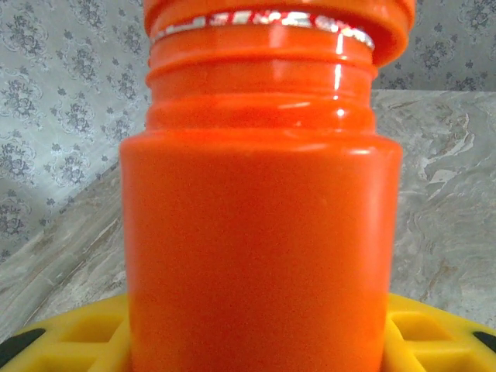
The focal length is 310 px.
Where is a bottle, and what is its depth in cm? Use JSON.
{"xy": [260, 232], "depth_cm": 4.6}
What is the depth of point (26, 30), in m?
0.421
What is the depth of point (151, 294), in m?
0.053
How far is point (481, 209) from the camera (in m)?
0.320
